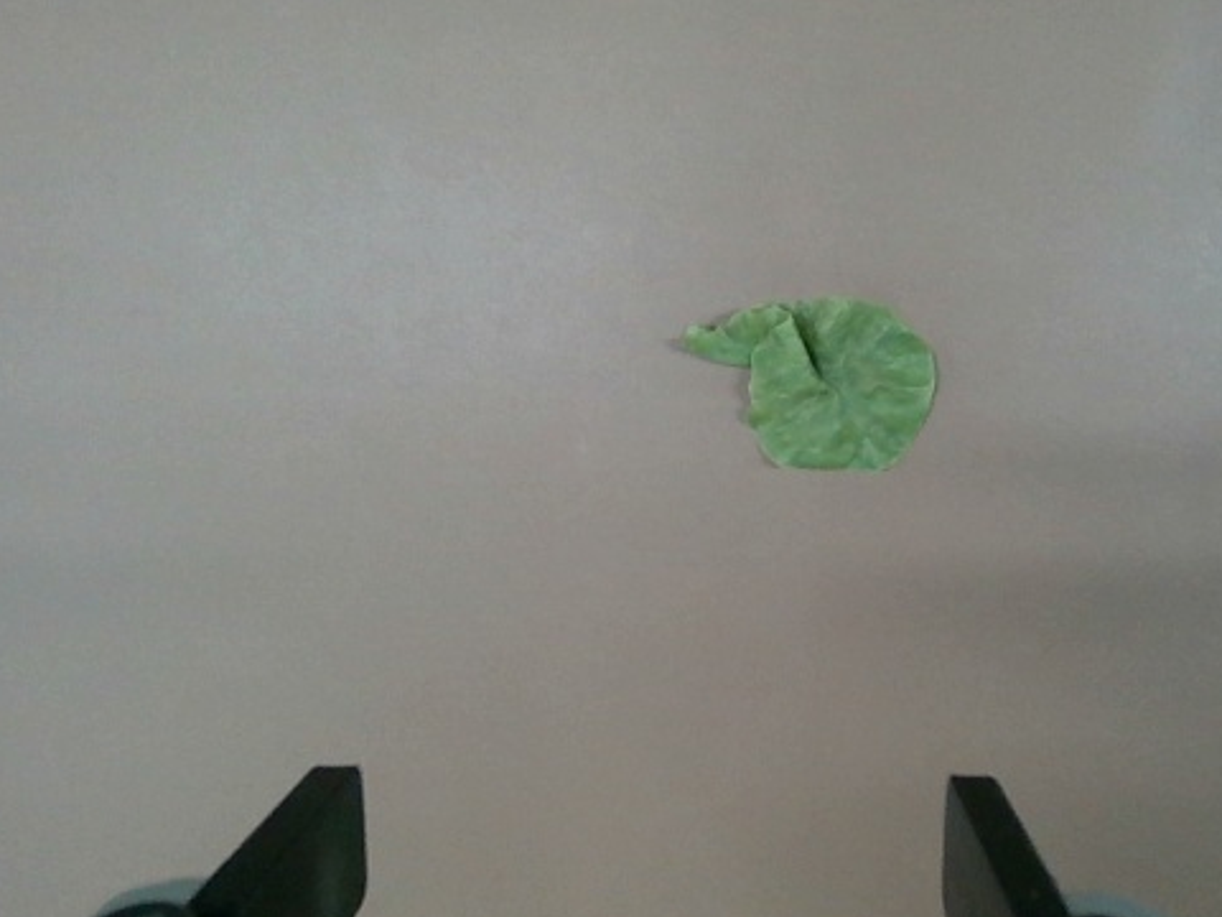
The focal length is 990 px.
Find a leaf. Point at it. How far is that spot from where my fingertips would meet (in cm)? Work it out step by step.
Where the fingertips would meet: at (656, 825), depth ≈ 16.4 cm
Leaf: at (843, 378), depth ≈ 59.4 cm
Forward = object depth − fingertip depth = 59.4 − 16.4 = 43.0 cm
Right of the fingertips ≈ 8.6 cm
Down from the fingertips ≈ -10.6 cm
Distance = √(forward² + right² + down²) = √(43.0² + 8.6² + (-10.6)²) = 45.1 cm
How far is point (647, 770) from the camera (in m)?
0.627
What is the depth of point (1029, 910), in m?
0.114
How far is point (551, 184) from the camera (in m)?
0.593
